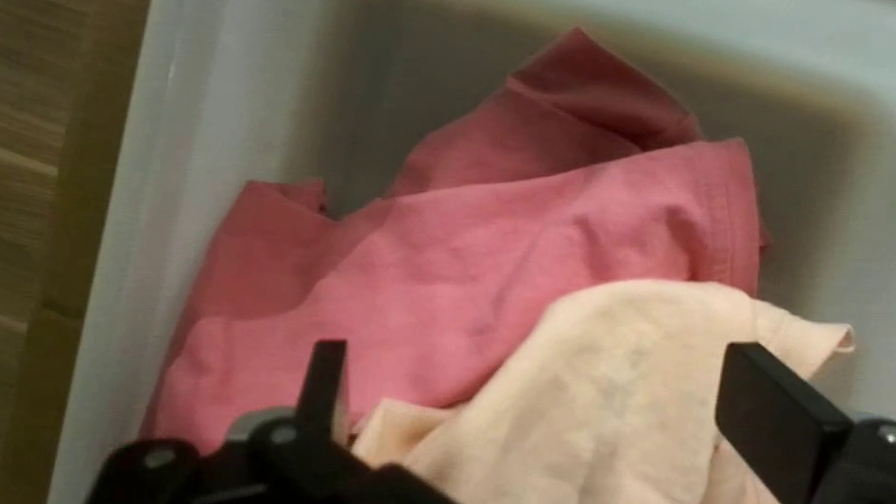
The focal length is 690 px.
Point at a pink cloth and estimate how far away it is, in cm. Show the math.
Location: (568, 192)
Opposite edges: (177, 343), (715, 142)
Size in pixels = √((715 - 177)² + (343 - 142)²) = 574 px
Real size ≈ 20.3 cm
Depth = focal length · real size / size in pixels = 690 · 20.3 / 574 = 24.4 cm
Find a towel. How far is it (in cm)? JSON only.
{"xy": [585, 438], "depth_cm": 20.9}
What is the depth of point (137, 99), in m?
0.23
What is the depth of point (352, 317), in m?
0.24
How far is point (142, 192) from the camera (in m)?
0.23
